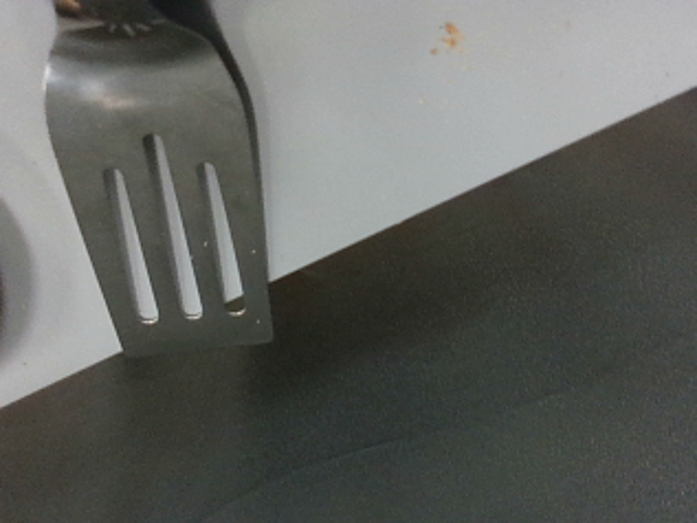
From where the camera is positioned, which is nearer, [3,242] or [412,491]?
[3,242]

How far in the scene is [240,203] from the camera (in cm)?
16.2

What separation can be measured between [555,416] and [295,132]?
0.191 metres

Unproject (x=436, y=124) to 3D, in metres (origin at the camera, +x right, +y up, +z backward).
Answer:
(0.020, 0.032, -0.156)

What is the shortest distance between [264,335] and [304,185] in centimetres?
5.0

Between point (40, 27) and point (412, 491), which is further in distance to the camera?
point (412, 491)

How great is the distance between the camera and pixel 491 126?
15.8 cm

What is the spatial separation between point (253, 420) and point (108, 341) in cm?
16.8

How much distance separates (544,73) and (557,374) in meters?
0.181

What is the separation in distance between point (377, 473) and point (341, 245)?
159 mm

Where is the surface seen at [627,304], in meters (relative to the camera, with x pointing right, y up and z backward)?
(0.129, -0.020, -0.310)

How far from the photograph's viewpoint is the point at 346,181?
0.535ft

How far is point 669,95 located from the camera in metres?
0.158

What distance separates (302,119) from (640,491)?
0.642ft

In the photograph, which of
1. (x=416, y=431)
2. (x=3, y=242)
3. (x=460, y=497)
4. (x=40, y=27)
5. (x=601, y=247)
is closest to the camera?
(x=40, y=27)

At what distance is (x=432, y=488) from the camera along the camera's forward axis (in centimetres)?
28.5

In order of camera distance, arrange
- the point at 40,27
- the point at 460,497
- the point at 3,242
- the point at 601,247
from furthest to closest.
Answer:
the point at 601,247 → the point at 460,497 → the point at 3,242 → the point at 40,27

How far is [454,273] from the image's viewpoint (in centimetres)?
36.1

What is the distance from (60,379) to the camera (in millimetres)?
194

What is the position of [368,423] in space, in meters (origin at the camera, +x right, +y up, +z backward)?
(0.009, -0.076, -0.318)

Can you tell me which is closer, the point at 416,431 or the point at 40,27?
the point at 40,27

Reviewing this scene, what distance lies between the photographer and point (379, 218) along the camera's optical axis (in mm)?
171

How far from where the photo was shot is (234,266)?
176 millimetres
